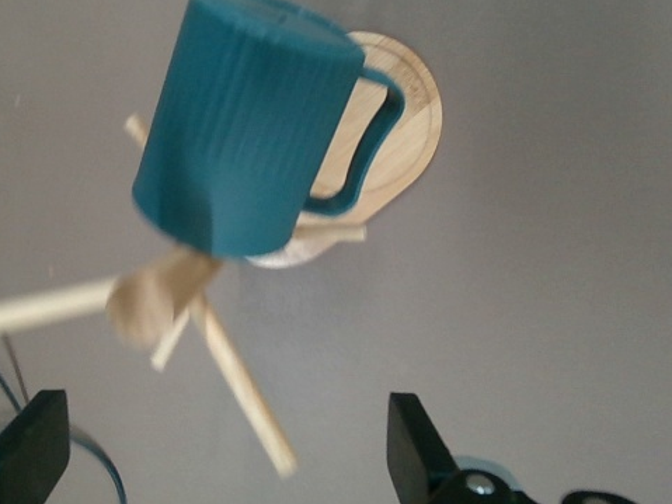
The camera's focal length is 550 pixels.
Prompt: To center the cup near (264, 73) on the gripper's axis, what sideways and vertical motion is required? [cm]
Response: It's 1.1 centimetres right and 11.2 centimetres up in the gripper's frame.

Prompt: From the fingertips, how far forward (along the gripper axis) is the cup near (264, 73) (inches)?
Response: The cup near (264, 73): 1.8 inches.

